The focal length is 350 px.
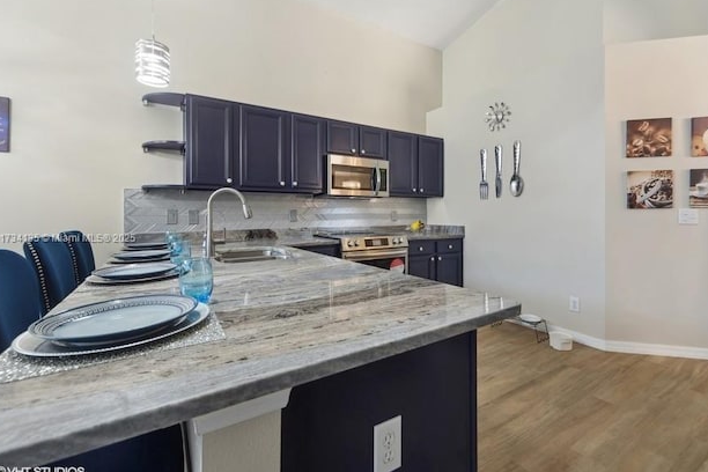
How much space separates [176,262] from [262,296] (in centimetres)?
78

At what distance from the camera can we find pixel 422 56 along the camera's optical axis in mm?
4674

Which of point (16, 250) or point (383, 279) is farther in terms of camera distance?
point (16, 250)

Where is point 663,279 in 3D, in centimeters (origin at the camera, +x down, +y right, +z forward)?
(34, 243, 272)

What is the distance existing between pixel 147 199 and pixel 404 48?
3546mm

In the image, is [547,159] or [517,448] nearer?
[517,448]

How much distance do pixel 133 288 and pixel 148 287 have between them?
0.14 ft

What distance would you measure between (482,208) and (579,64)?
155 cm

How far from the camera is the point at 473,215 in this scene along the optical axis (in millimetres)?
3991

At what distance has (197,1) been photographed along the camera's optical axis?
3197mm

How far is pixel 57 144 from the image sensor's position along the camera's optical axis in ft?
8.85

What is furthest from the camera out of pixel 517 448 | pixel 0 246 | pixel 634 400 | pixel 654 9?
pixel 654 9

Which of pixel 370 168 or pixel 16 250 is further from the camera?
pixel 370 168

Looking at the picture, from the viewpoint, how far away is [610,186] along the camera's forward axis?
280cm

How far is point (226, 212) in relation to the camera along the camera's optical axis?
340 cm

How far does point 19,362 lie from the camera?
569mm

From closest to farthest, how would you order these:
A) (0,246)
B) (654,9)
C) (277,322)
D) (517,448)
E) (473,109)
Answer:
(277,322), (517,448), (0,246), (654,9), (473,109)

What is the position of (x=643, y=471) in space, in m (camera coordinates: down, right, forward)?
(1.03, 1.26, 1.51)

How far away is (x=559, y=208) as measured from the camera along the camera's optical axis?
10.3ft

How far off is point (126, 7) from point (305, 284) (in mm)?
3179

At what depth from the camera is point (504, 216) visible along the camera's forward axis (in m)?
3.63

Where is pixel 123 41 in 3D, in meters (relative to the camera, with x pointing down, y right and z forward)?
(-1.62, -1.92, 2.92)

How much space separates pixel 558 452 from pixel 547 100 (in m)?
2.92
